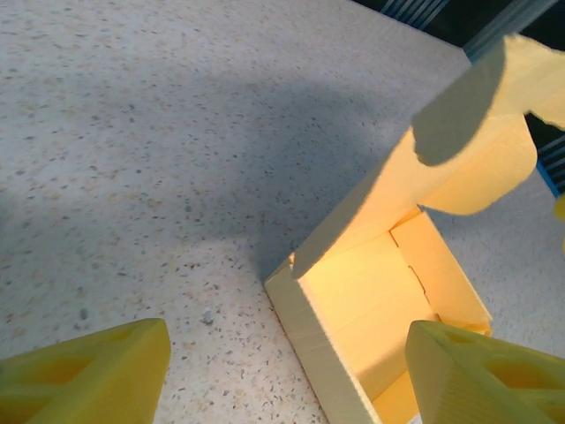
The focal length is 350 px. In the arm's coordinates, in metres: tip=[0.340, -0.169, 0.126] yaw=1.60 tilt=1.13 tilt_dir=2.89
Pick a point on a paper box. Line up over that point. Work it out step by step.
Paper box: pixel (375, 269)
Spot straight below the gripper: (174, 382)
Offset right in the image: about 0.149 m
Offset up in the image: about 0.095 m
Image right, in the arm's axes = (cos(yaw), sin(yaw)) = (cos(1.60), sin(1.60)) = (-0.029, 1.000)
Image up, in the arm's axes = (-sin(yaw), cos(yaw)) = (-1.000, -0.029)
Move = offset right * image right + offset up * image up = 0.149 * (-0.029, 1.000) + 0.095 * (-1.000, -0.029) = (-0.099, 0.146) m
New position = tip + move = (0.340, -0.169) + (-0.099, 0.146) = (0.241, -0.023) m
Length of the move = sqrt((-0.099)^2 + 0.146^2) = 0.176 m
Lined up before moving (within 0.02 m)? 0.176 >= 0.02, so no
